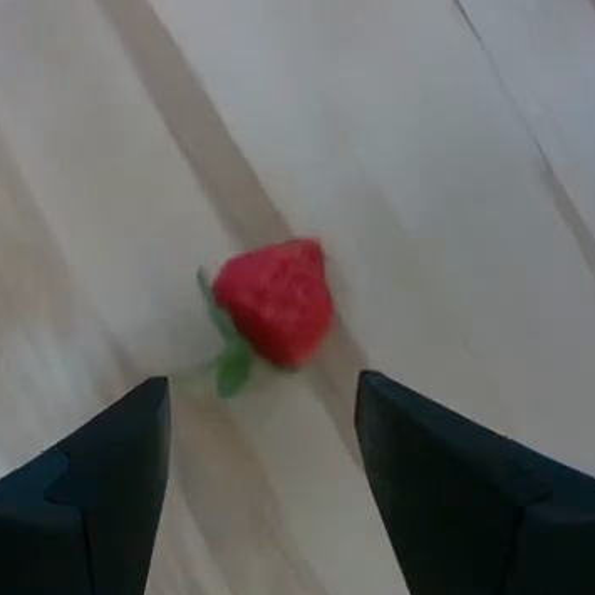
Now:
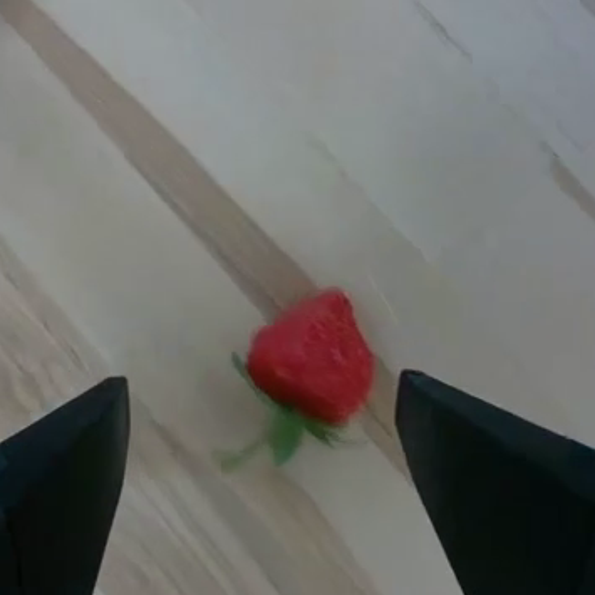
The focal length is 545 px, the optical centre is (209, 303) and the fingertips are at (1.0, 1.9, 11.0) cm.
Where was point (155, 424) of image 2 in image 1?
[104, 329]
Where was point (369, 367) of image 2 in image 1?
[327, 316]
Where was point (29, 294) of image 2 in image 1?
[10, 184]
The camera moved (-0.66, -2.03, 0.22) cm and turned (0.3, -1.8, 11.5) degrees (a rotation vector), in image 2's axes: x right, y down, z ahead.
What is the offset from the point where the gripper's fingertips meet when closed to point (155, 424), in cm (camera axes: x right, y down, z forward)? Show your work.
Match in image 1: (104, 329)
Lens distortion: small
Without the rotation = (104, 329) rotated by (-0.3, 1.8, -11.5) degrees = (129, 350)
Disparity in y = 350 - 424 = -74 px
Pixels from centre = 350 - 303 = 47 px
Depth = (focal length * move down - pixels from centre * move ahead) / disparity = (545 * (-2.03) - 47 * 0.22) / (-74) = (-1106.35 - 10.34) / (-74) = -1116.69 / (-74) = 15.1 cm
Right of the camera = (x - centre x) * depth / focal length = (155 - 209) * 15.1 / 545 = -1.5 cm
Down from the camera = (y - centre y) * depth / focal length = (424 - 303) * 15.1 / 545 = 3.4 cm
Offset = (right, down, depth) - fingertips = (-1.5, 3.4, 15.1) - (1.0, 1.9, 11.0) = (-2.5, 1.5, 4.1) cm
Would closing now pinch that exact spot? no
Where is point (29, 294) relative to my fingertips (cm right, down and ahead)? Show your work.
Match in image 1: (10, 184)
Lens distortion: small
Without the rotation = (10, 184) rotated by (-0.3, 1.8, -11.5) degrees = (10, 228)
Disparity in y = 228 - 294 = -66 px
Pixels from centre = 228 - 303 = -75 px
Depth = (focal length * move down - pixels from centre * move ahead) / disparity = (545 * (-2.03) - (-75) * 0.22) / (-66) = (-1106.35 - (-16.5)) / (-66) = -1089.85 / (-66) = 16.5 cm
Right of the camera = (x - centre x) * depth / focal length = (29 - 209) * 16.5 / 545 = -5.4 cm
Down from the camera = (y - centre y) * depth / focal length = (294 - 303) * 16.5 / 545 = -0.3 cm
Offset = (right, down, depth) - fingertips = (-5.4, -0.3, 16.5) - (1.0, 1.9, 11.0) = (-6.4, -2.2, 5.5) cm
Would closing now pinch that exact spot? no
